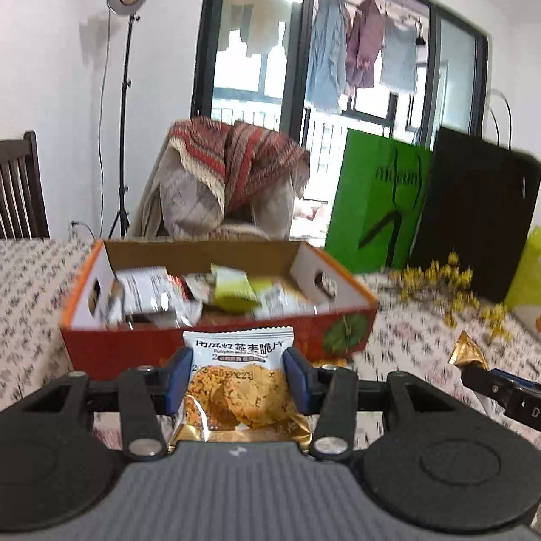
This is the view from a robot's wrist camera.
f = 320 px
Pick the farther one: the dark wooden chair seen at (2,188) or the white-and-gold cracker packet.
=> the dark wooden chair
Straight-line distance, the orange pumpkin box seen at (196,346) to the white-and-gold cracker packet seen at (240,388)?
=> 1.1 inches
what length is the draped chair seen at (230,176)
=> 25.3 inches
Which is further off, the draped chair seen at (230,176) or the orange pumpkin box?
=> the draped chair
